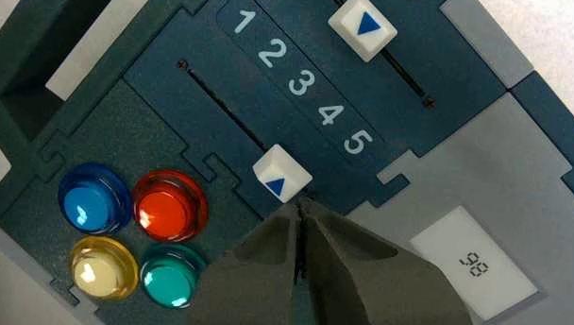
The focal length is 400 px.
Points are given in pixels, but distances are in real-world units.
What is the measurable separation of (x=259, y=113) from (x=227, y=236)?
0.056 m

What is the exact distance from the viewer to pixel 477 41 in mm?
134

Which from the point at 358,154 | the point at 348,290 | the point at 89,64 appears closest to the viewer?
the point at 348,290

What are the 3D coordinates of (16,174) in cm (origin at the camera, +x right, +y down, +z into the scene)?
(-12.0, 0.5, 17.4)

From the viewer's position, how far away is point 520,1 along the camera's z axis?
0.674 ft

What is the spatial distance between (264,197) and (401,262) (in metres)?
0.082

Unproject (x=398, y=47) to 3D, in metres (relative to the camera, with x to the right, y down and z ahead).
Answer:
(0.038, -0.040, 0.137)

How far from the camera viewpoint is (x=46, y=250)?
7.31 inches

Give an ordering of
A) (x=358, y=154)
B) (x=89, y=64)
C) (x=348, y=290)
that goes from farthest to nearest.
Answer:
(x=89, y=64), (x=358, y=154), (x=348, y=290)

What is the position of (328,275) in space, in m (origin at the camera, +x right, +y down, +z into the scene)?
(0.010, 0.028, 0.102)

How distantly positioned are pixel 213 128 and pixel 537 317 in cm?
15.0

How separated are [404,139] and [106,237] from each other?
134 millimetres

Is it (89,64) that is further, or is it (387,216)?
(89,64)

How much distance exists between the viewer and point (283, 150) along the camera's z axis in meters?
0.150

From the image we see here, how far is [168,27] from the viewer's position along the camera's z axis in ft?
0.473

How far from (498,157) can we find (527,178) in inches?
0.52

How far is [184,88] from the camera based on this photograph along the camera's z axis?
151 mm

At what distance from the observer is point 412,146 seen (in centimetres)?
14.9

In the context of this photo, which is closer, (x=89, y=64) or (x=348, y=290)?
(x=348, y=290)

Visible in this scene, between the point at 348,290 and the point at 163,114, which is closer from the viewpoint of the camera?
the point at 348,290

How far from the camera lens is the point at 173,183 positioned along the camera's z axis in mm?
161

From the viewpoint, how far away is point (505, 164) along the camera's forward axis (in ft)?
0.484

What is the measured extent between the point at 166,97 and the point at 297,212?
7.0 centimetres
